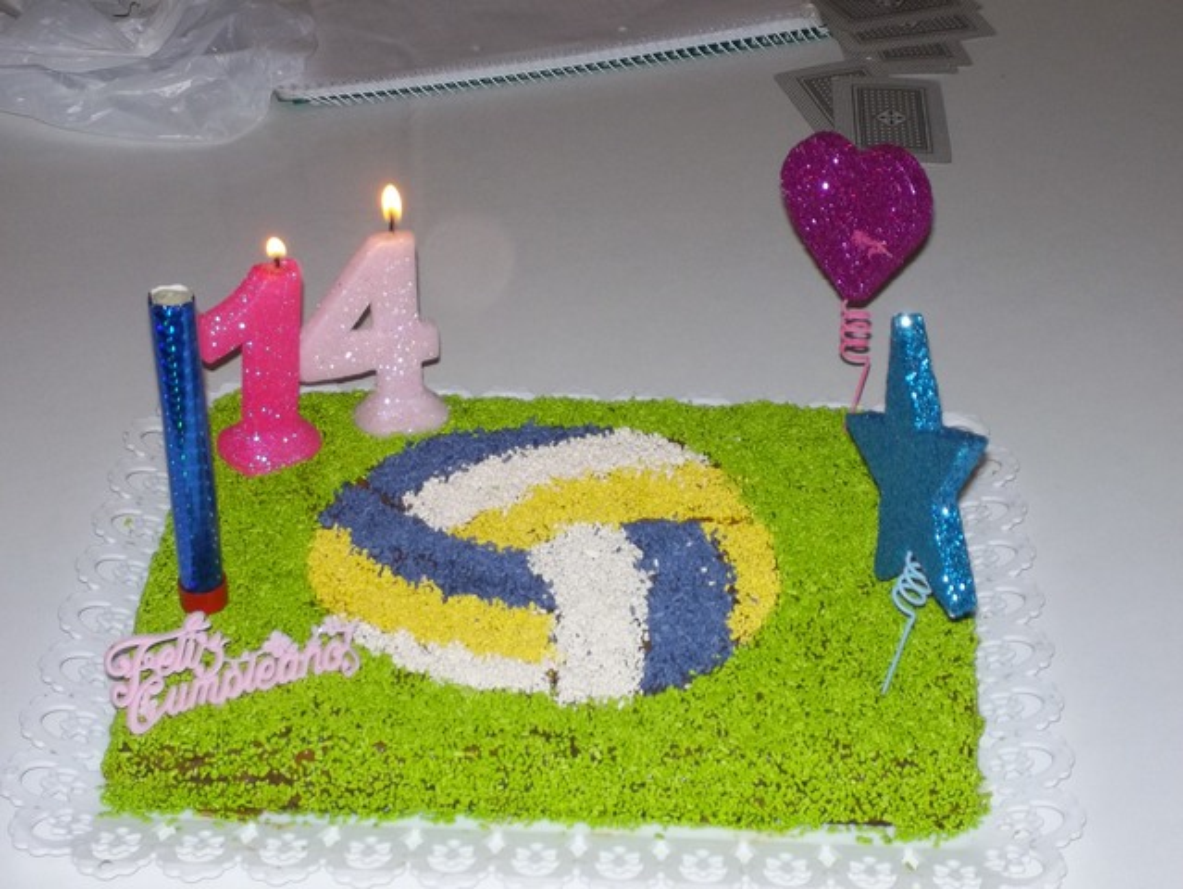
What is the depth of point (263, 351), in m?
0.978
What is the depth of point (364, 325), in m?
0.994
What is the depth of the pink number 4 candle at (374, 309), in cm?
101.2
